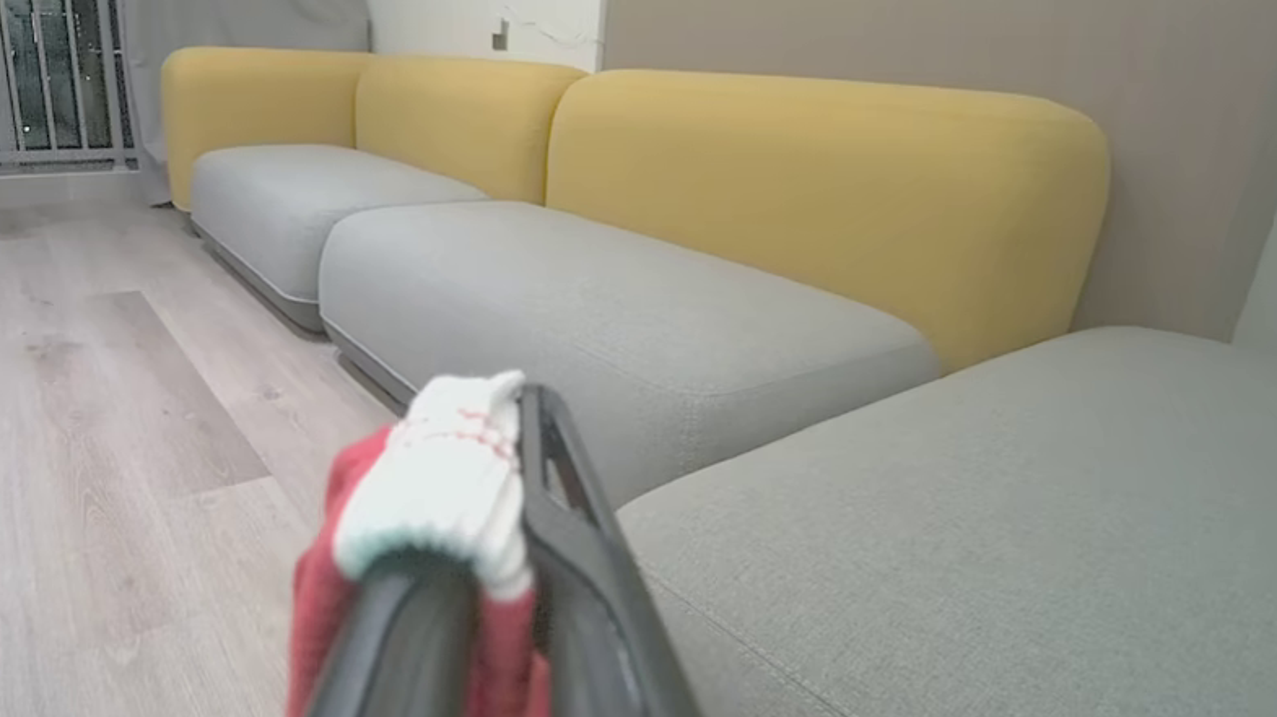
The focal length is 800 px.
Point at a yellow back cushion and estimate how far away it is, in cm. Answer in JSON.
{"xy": [900, 194], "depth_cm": 124.4}
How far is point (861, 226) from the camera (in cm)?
129.9
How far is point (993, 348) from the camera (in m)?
1.185
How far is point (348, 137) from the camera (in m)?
2.860
